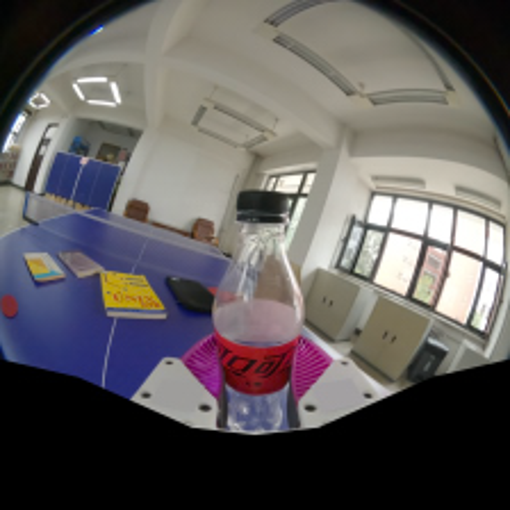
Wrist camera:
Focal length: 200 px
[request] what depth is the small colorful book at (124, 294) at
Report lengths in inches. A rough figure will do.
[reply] Somewhere near 19 inches.
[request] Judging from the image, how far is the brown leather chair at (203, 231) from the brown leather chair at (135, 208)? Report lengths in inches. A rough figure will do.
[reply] I'd say 85 inches.
